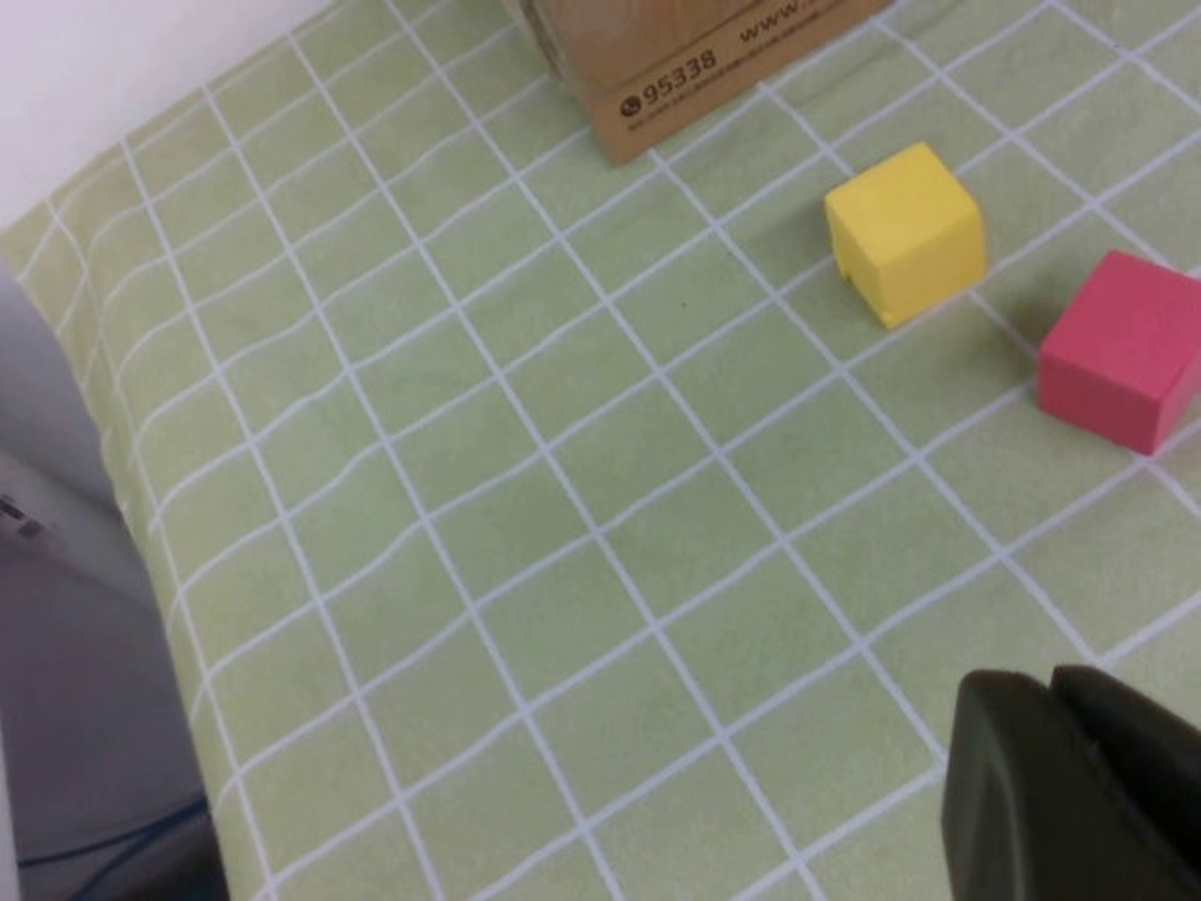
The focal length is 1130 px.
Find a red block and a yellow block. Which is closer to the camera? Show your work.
Red block: pixel (1123, 350), depth: about 30.4 cm
Yellow block: pixel (907, 231), depth: about 34.2 cm
Depths: 30.4 < 34.2
Answer: red block
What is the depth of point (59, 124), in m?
0.542
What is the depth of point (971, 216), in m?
0.338
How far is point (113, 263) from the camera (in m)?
0.511
